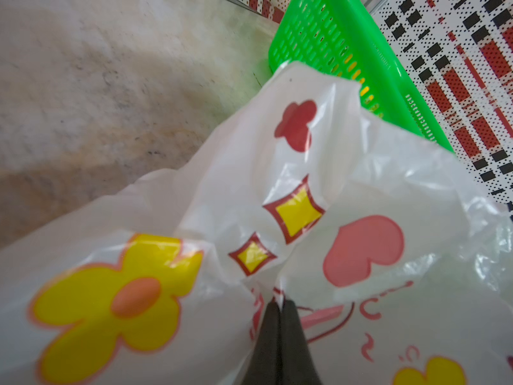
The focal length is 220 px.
[request] If we only count the gripper's forward direction, how far is the green basket @ x=328, y=34 from the fingertips? Measure in cm.
[reply] About 14.2 cm
[request] Do I correct left or right to get aligned with the green basket @ x=328, y=34?
[reply] Right
